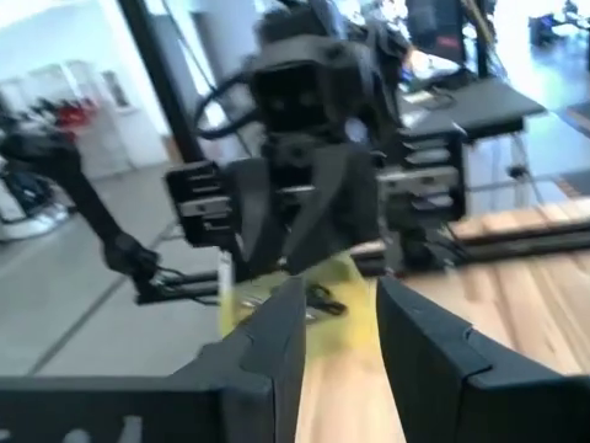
[request] Tell me which of the surface at <454, 181> and the surface at <33, 202> sits nearer to the lens.
A) the surface at <454, 181> B) the surface at <33, 202>
[reply] A
[request] Which is farther away in this picture, the surface at <370, 390> or the surface at <32, 106>?
A) the surface at <32, 106> B) the surface at <370, 390>
[reply] A
[request] closer to camera: the surface at <287, 348> or the surface at <30, 267>?
A) the surface at <287, 348> B) the surface at <30, 267>
[reply] A
[request] For this image, determine the depth of the surface at <311, 53>.
A) 0.460 meters B) 0.118 meters C) 0.233 meters
[reply] C
